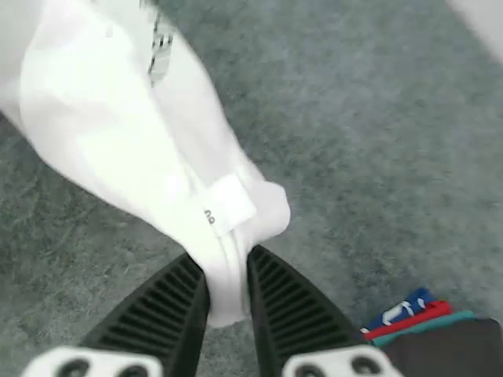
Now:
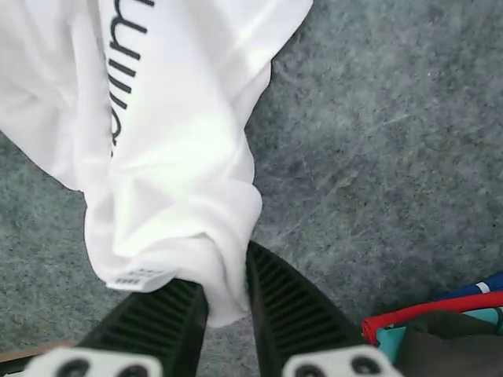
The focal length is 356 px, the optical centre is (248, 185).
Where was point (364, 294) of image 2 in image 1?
hidden
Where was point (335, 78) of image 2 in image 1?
hidden
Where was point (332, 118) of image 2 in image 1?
hidden
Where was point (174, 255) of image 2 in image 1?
hidden
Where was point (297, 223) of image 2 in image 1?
hidden
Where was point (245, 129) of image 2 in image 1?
hidden
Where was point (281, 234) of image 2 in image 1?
hidden
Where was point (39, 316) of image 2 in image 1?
out of view
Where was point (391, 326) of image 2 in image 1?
hidden
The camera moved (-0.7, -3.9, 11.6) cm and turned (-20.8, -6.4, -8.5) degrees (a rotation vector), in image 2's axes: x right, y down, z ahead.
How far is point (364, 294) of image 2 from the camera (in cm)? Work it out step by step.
In image 1: hidden, so can't triangulate
Estimated depth ≈ 22.3 cm
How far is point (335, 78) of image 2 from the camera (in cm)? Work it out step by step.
In image 1: hidden, so can't triangulate
Estimated depth ≈ 17.8 cm
